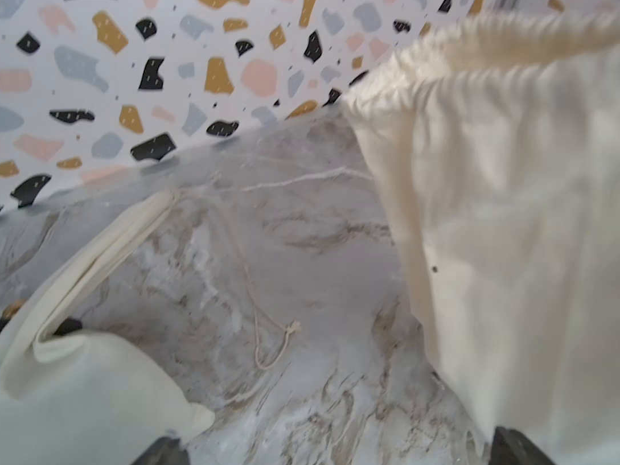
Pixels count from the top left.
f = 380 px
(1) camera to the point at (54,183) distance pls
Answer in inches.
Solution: Roughly 19.5 in from the viewpoint.
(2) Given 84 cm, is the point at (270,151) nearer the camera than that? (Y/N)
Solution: Y
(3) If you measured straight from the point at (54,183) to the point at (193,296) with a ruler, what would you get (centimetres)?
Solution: Estimated: 23.6 cm.
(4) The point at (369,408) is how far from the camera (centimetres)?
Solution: Estimated at 35.0 cm.
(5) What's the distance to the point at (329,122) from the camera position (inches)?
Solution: That's 23.0 in.
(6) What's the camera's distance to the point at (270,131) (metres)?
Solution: It's roughly 0.571 m from the lens.
